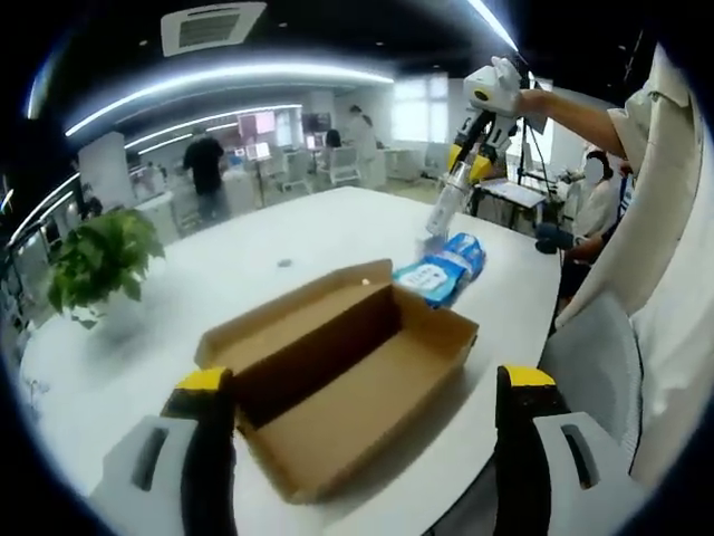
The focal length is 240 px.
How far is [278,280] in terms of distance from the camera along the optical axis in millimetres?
533

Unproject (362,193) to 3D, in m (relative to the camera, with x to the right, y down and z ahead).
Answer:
(-0.017, -0.377, 1.195)

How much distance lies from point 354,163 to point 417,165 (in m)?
1.952

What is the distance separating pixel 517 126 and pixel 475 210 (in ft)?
2.946

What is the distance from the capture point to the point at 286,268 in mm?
580

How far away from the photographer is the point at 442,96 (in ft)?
12.957

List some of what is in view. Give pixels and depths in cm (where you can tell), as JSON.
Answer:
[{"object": "bright window", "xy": [412, 105]}, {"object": "open shoe box", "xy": [340, 373], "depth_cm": 32.0}]

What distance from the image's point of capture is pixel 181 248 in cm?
73.4

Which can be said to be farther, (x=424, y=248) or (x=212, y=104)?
(x=212, y=104)

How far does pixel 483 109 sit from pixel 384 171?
453.0 centimetres

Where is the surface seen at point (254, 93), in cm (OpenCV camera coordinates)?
(-225.8, -352.9, 346.9)

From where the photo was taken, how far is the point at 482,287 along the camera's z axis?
1.584 feet

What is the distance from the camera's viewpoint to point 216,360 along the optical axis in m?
0.280

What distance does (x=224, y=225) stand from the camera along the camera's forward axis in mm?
914

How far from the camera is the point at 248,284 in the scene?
0.524 meters

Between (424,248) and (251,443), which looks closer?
(251,443)

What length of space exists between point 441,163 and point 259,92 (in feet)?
13.483

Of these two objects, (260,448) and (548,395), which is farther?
(260,448)
